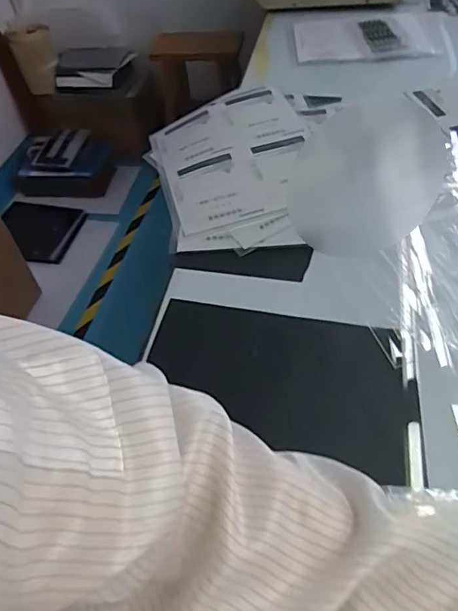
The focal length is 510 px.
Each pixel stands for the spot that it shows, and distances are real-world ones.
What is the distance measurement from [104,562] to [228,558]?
0.063 metres

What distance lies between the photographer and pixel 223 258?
735 millimetres

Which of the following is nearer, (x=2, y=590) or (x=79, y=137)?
(x=2, y=590)

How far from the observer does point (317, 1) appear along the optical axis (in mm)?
1268

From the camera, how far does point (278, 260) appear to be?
0.719m

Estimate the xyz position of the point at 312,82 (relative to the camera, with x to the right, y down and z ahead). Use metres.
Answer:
(0.191, -0.512, 1.118)

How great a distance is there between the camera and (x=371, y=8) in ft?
4.137

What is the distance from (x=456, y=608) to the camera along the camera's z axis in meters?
0.253

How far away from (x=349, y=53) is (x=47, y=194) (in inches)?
62.97

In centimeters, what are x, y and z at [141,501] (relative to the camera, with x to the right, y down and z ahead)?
(-3.8, 8.5, 23.5)

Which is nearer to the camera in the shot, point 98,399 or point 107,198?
point 98,399

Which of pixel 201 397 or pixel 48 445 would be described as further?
pixel 201 397

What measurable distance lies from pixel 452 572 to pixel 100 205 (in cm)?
216.3

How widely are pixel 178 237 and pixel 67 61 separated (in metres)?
1.761

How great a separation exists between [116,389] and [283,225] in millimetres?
548

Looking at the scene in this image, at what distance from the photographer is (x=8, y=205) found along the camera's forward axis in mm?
2327

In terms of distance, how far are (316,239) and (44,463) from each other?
579mm

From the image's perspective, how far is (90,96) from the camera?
227.7 cm

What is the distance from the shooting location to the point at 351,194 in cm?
76.2

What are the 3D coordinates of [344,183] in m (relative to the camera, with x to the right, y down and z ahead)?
(0.181, -0.192, 0.777)

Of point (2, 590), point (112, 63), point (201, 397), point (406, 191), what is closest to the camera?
point (2, 590)

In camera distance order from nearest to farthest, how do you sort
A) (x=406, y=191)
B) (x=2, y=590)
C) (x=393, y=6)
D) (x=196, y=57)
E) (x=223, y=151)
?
(x=2, y=590), (x=406, y=191), (x=223, y=151), (x=393, y=6), (x=196, y=57)

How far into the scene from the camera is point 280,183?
81.8cm
